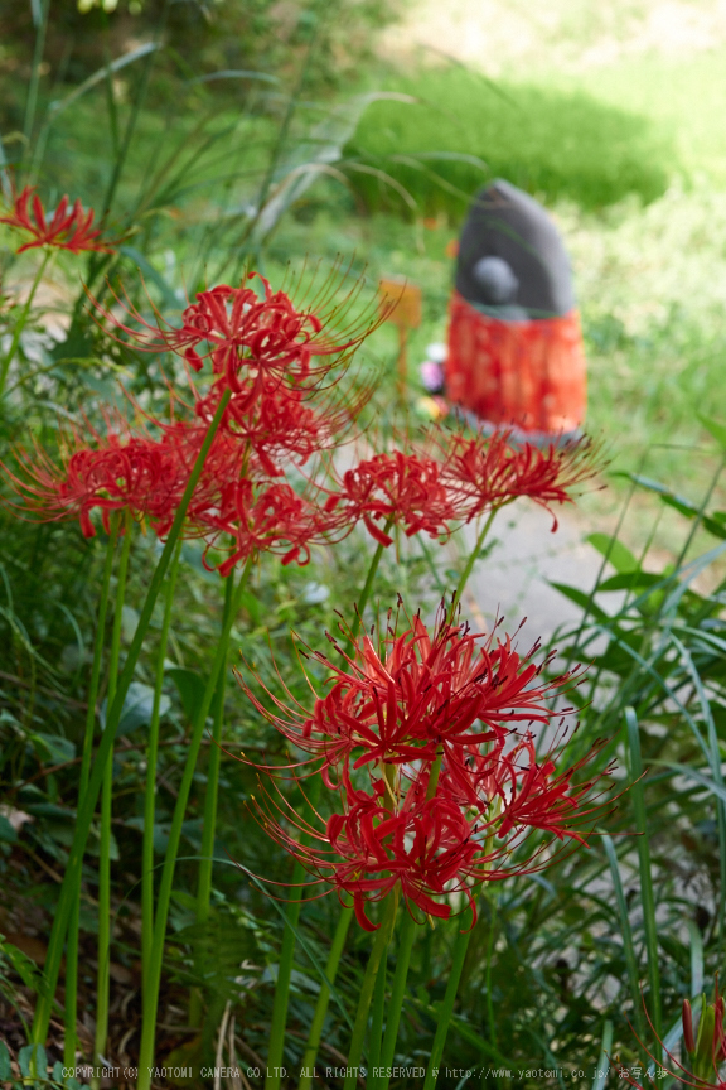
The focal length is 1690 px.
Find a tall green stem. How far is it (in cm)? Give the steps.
Location: (107, 748)
Edge pixels: (32, 1041), (223, 395)
Size in the image = √((223 - 32)² + (1041 - 395)²) = 674 px
True size ≈ 39.3 cm
Distance from the camera = focal length × true size / size in the image = 1690 × 39.3 / 674 = 98.5 cm
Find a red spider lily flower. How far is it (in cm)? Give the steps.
Location: (427, 770)
Edge pixels: (261, 782), (609, 767)
Size in the image = √((609 - 261)² + (782 - 767)²) = 348 px
True size ≈ 18.4 cm
Distance from the camera = focal length × true size / size in the image = 1690 × 18.4 / 348 = 89.4 cm
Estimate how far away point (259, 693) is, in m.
1.293
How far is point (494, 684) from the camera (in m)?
0.881
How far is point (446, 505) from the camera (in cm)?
100.8
